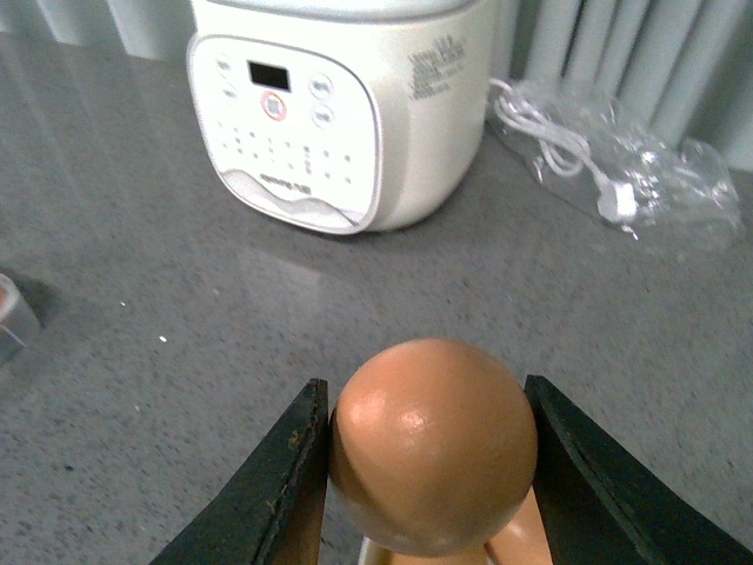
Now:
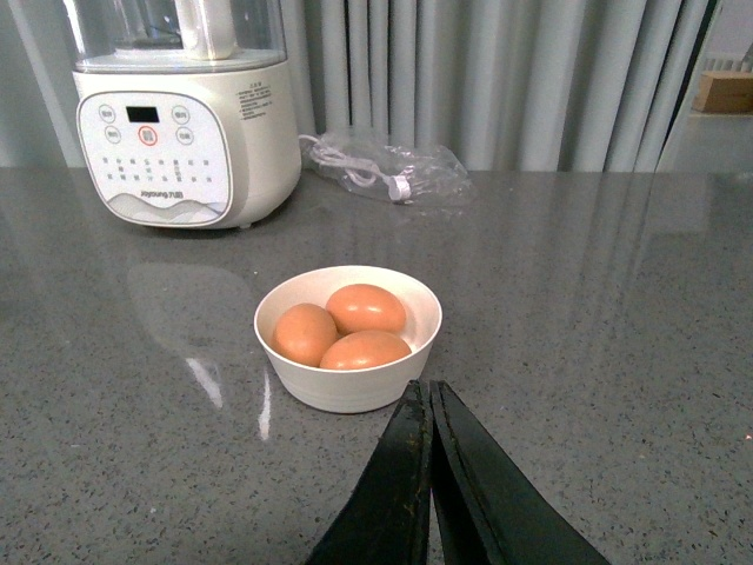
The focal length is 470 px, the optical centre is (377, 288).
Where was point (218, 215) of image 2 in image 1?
[352, 226]
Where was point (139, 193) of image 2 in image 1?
[257, 175]
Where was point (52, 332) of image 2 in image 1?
[123, 380]
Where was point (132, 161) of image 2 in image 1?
[252, 135]
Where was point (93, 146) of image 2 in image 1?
[206, 103]
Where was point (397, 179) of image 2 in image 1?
[619, 190]
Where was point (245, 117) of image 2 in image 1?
[416, 94]
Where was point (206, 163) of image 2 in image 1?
[347, 158]
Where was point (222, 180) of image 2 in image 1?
[366, 185]
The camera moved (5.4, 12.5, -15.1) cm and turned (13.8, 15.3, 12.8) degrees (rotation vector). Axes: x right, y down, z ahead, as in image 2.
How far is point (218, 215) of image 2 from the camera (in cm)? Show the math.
Same point in image 1: (352, 226)
Lens distortion: small
With the camera's turn undone = (352, 226) rotated by (-13.8, -15.3, -12.8) degrees = (221, 361)
Parallax in y = 361 - 215 = 146 px
Pixels from centre = 361 - 288 = 73 px
Depth = (focal length * move down - pixels from centre * move ahead) / parallax = (470 * 12.5 - 73 * (-15.1)) / 146 = (5875 - (-1102.3)) / 146 = 6977.3 / 146 = 47.8 cm
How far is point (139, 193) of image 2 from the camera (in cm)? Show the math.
Same point in image 1: (257, 175)
Lens distortion: small
With the camera's turn undone = (257, 175) rotated by (-13.8, -15.3, -12.8) degrees = (103, 331)
Parallax in y = 331 - 193 = 138 px
Pixels from centre = 331 - 288 = 43 px
Depth = (focal length * move down - pixels from centre * move ahead) / parallax = (470 * 12.5 - 43 * (-15.1)) / 138 = (5875 - (-649.3)) / 138 = 6524.3 / 138 = 47.3 cm
